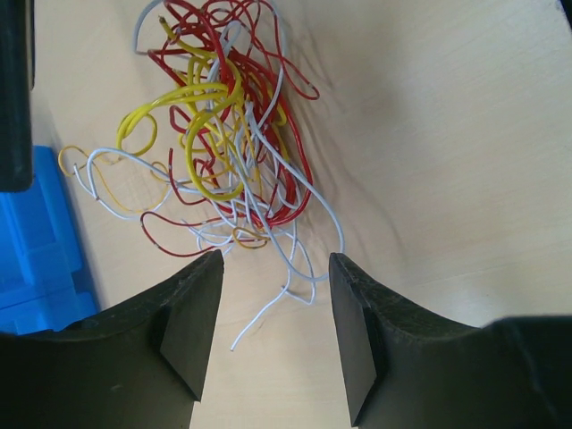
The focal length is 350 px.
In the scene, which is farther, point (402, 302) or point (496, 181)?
point (496, 181)

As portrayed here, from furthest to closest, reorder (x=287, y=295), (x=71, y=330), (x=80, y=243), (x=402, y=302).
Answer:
(x=80, y=243)
(x=287, y=295)
(x=402, y=302)
(x=71, y=330)

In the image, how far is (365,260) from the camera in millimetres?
198

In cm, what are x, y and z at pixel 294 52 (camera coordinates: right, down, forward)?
(0.3, -9.5, 19.8)

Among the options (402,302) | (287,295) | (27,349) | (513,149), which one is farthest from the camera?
(287,295)

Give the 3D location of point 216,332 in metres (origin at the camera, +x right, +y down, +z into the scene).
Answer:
(-0.056, 0.087, 0.271)

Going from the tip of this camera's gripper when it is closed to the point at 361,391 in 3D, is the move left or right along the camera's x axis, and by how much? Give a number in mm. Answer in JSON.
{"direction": "right", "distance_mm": 25}

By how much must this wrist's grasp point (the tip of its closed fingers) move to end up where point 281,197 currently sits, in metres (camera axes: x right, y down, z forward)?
(0.002, -0.029, 0.056)

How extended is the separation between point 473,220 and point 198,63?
15.3 cm

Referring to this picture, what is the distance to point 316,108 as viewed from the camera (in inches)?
7.74

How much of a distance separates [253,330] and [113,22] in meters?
0.259

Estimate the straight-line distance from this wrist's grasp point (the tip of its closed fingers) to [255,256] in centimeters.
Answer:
9.1

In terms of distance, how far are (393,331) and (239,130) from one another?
140 mm

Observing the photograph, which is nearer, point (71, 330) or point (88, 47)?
point (71, 330)

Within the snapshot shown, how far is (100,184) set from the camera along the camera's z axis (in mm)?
315

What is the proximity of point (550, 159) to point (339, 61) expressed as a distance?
110 millimetres

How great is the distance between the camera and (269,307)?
0.240 meters

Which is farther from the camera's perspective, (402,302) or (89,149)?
(89,149)

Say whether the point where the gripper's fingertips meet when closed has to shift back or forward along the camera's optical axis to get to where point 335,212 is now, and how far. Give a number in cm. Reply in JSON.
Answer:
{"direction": "forward", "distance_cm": 5.3}

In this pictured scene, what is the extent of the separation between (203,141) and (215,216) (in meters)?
0.054

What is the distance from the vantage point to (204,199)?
0.824 feet

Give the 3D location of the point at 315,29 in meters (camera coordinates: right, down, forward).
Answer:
(0.015, -0.104, 0.189)

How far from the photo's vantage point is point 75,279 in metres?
0.338

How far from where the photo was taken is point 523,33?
0.144 metres

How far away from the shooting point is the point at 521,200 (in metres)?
0.155

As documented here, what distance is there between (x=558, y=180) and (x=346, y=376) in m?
0.121

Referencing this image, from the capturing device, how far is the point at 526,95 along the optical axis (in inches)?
5.80
